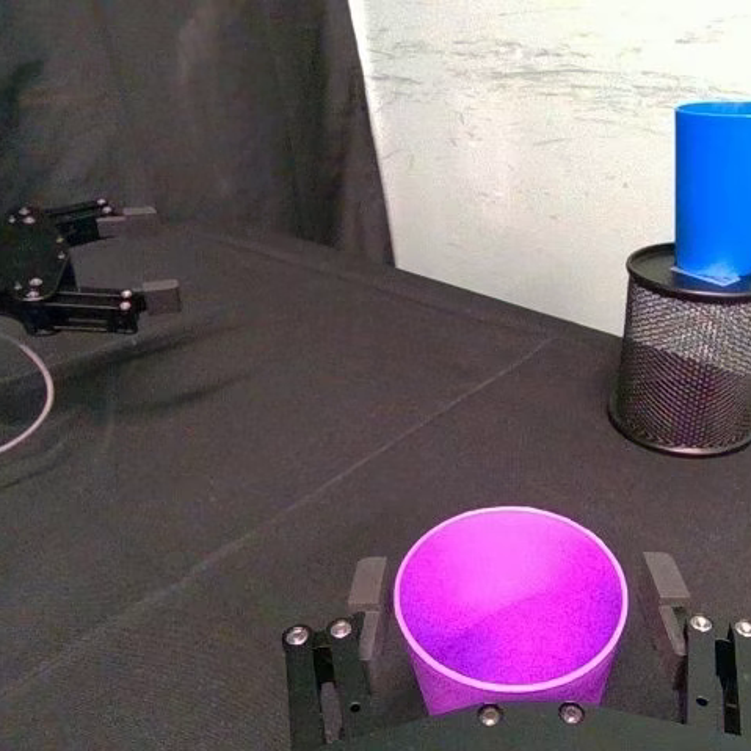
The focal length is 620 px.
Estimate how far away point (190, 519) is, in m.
0.316
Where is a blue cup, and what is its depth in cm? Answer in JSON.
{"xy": [737, 148], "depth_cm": 28.8}
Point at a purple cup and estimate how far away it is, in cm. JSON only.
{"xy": [510, 596], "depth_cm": 20.7}
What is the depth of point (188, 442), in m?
0.377
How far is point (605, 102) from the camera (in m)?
0.699
